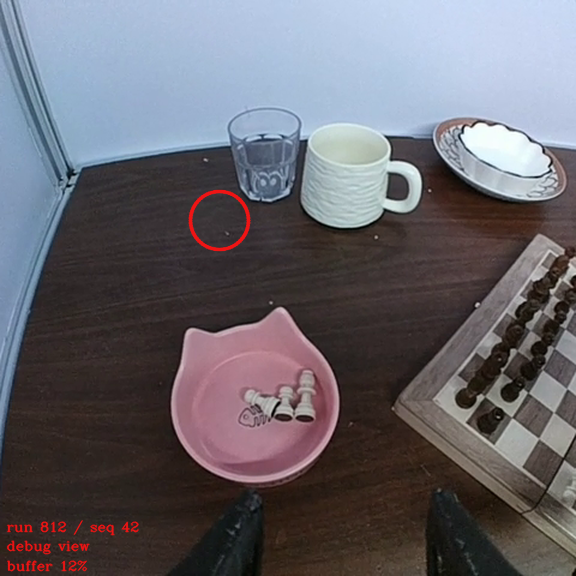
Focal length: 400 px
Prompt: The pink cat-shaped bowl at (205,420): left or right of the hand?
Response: left

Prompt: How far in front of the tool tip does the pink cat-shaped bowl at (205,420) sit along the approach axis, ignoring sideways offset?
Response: 171 millimetres

